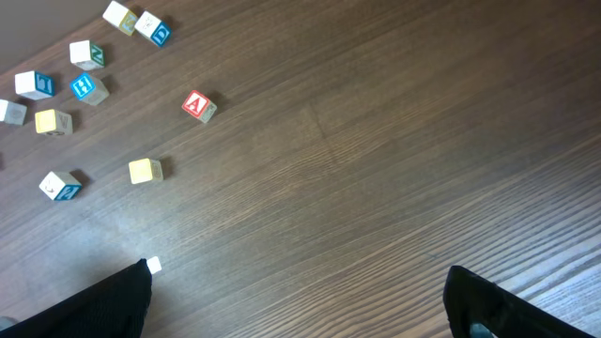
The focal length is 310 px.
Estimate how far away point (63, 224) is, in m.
0.444
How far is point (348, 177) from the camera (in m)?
0.418
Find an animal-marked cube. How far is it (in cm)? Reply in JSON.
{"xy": [88, 88], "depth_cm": 43.1}
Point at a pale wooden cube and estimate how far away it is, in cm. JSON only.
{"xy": [53, 120], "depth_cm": 43.0}
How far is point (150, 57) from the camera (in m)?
0.461
